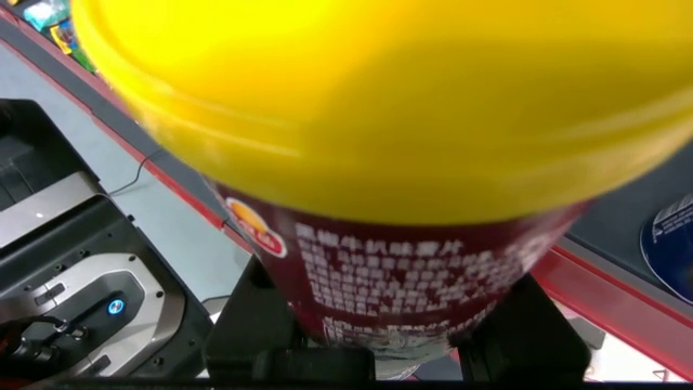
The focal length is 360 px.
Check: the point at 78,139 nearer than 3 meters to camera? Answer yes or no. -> yes
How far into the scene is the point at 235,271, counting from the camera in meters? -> about 1.229 meters
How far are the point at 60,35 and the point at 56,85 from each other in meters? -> about 0.745 meters
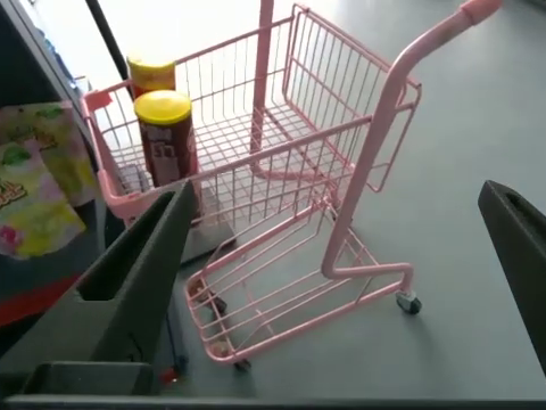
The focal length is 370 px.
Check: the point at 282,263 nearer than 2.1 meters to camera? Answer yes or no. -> yes
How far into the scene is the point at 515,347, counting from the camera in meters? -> about 1.023 meters
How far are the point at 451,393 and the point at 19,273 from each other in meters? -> about 1.026 meters
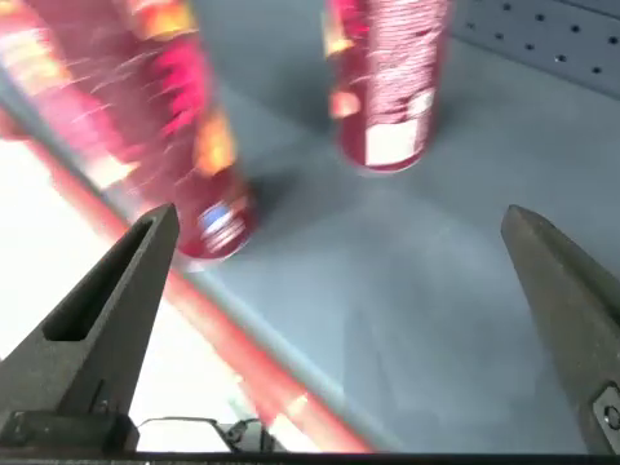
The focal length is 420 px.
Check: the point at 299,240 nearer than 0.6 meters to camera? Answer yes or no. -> yes
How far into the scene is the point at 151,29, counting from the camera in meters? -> about 0.139 meters
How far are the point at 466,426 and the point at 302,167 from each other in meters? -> about 0.186 meters
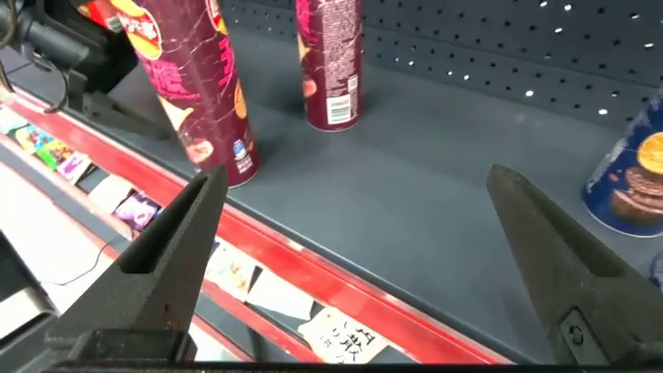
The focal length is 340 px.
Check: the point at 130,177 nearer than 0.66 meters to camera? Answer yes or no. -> yes
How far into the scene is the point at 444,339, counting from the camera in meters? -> about 0.230 meters
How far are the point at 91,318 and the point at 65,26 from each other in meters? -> about 0.358 meters
